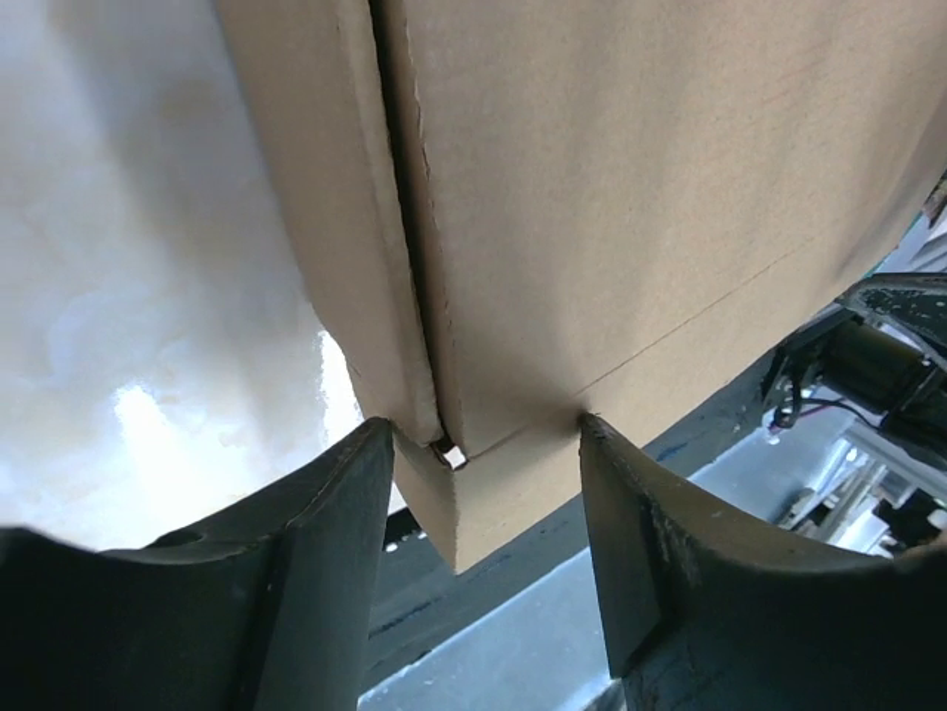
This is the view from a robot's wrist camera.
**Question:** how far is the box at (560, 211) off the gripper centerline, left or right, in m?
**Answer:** Right 0.013 m

